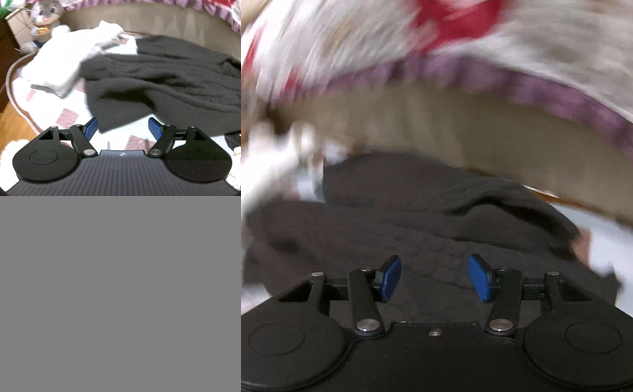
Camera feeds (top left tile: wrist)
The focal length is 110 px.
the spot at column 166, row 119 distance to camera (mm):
241
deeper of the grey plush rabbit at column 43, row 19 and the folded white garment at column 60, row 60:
grey plush rabbit
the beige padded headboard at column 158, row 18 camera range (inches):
16
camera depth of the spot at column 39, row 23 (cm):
39
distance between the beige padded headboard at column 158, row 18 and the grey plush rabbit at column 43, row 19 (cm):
58
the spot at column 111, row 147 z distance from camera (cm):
22
